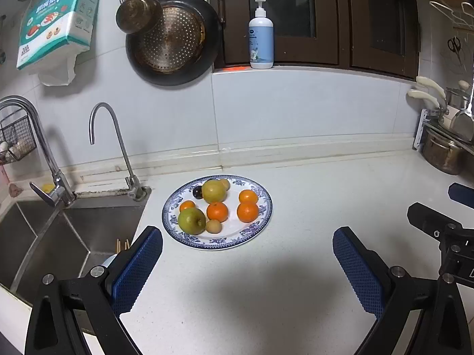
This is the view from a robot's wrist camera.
(1) is the green apple at (192, 220) over 3 cm wide
1) Yes
2) No
Solution: 1
(2) Of the two, the soap bottle at (260, 29) and the green apple at (192, 220), which one is farther back?
1) the green apple
2) the soap bottle
Solution: 2
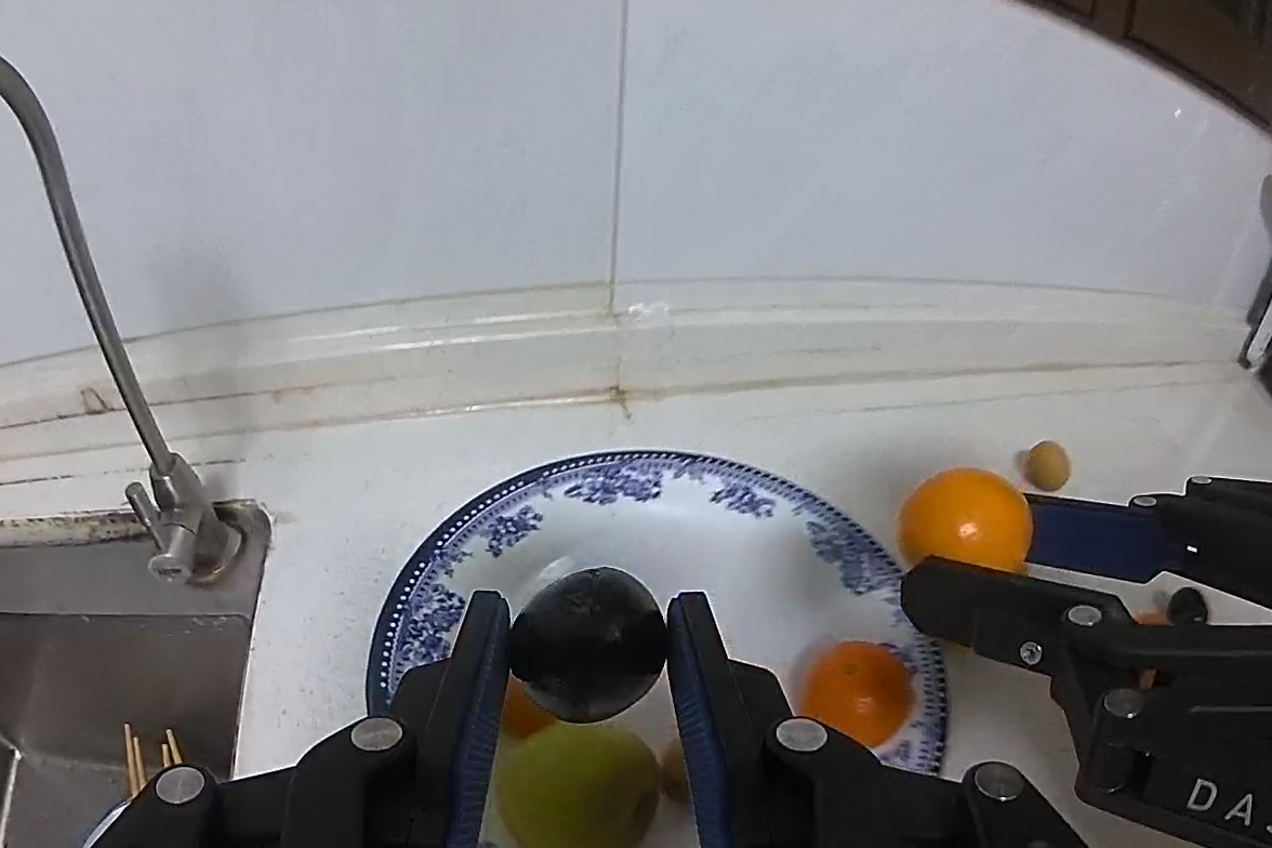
(3) Of the two, the dark fruit at (592, 641) and the blue-patterned plate at (796, 578), which one is farther back?
1) the dark fruit
2) the blue-patterned plate
Solution: 2
